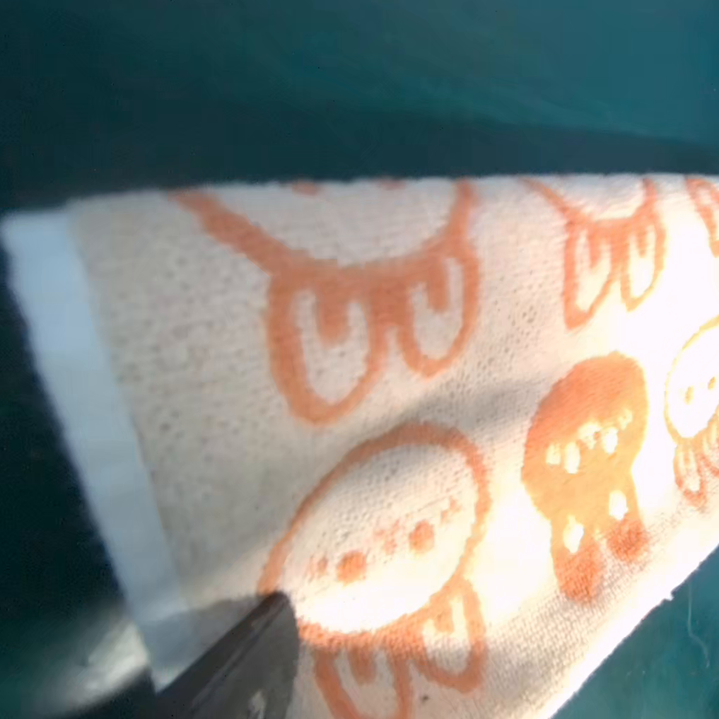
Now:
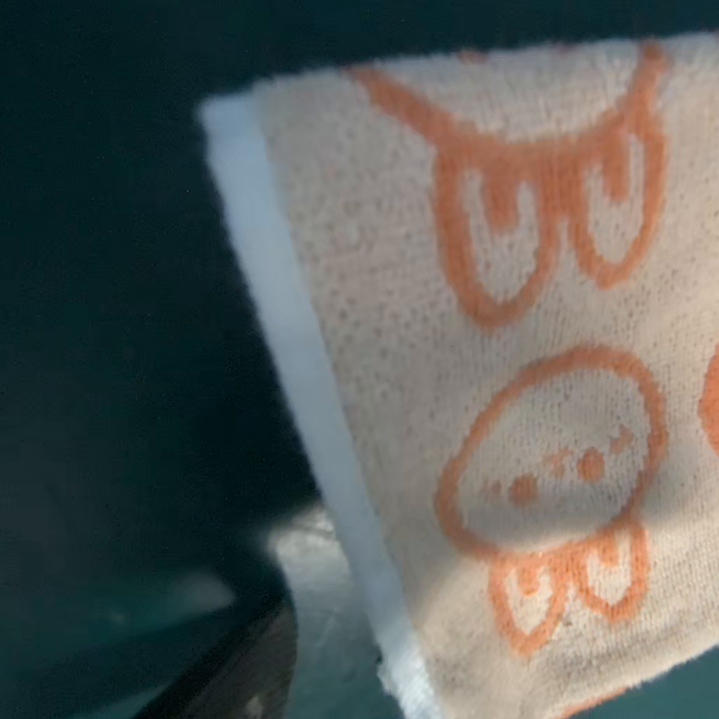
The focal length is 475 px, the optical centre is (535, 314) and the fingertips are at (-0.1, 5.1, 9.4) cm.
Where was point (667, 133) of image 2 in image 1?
[480, 255]
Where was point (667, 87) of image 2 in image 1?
[479, 220]
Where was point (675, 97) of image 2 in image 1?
[485, 228]
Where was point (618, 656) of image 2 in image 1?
out of view
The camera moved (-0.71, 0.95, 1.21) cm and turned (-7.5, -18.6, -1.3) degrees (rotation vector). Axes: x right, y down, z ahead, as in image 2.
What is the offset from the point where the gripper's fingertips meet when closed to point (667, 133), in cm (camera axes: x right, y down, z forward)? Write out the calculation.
In image 1: (480, 255)
Lens distortion: small, but non-square pixels can throw off triangulation
Depth by eye ≈ 8.6 cm
Right of the camera ≈ 2.4 cm
Down from the camera ≈ -3.1 cm
Offset = (right, down, depth) - fingertips = (2.4, -3.1, 8.6) - (-0.1, 5.1, 9.4) = (2.5, -8.2, -0.8) cm
Between the fingers? no
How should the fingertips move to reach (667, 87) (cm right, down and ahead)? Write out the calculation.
In image 1: (479, 220)
Lens distortion: small, but non-square pixels can throw off triangulation
Depth by eye ≈ 8.4 cm
Right of the camera ≈ 2.4 cm
Down from the camera ≈ -3.8 cm
Offset = (right, down, depth) - fingertips = (2.4, -3.8, 8.4) - (-0.1, 5.1, 9.4) = (2.5, -8.9, -1.0) cm
Between the fingers? no
